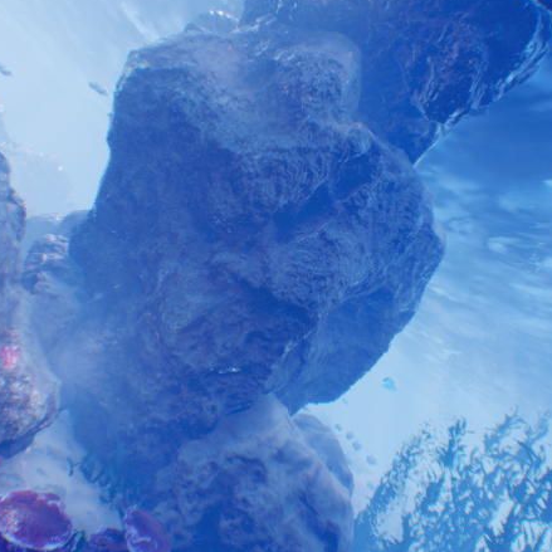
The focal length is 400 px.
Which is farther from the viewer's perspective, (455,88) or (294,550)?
(294,550)

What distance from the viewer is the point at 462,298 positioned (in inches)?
856

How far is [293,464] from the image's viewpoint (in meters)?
8.53

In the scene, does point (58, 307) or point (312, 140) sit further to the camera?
point (58, 307)

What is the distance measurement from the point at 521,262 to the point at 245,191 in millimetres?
12501

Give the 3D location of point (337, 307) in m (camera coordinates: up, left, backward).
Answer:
(-0.80, -1.71, -10.96)

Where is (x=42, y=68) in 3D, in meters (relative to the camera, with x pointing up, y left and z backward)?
(29.13, 32.37, -55.96)

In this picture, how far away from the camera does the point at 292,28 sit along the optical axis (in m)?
8.89

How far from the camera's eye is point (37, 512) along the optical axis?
17.7 ft

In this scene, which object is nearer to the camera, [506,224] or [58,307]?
[58,307]

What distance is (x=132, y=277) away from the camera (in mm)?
9486

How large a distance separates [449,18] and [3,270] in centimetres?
934

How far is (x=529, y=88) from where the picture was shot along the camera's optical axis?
8962 millimetres

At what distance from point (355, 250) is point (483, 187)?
723 centimetres

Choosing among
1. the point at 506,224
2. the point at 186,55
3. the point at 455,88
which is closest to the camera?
the point at 455,88

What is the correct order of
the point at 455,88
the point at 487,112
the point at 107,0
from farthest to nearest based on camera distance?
the point at 107,0
the point at 487,112
the point at 455,88

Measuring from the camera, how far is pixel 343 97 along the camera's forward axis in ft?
28.7

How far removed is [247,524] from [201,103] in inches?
321

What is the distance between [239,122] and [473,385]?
112ft

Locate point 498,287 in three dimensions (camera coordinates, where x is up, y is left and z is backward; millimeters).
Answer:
(-472, -10311, -17954)

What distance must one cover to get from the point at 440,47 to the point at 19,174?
2942 centimetres

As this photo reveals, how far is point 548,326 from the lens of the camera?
58.0 ft

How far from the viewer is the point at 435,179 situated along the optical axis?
47.8 feet
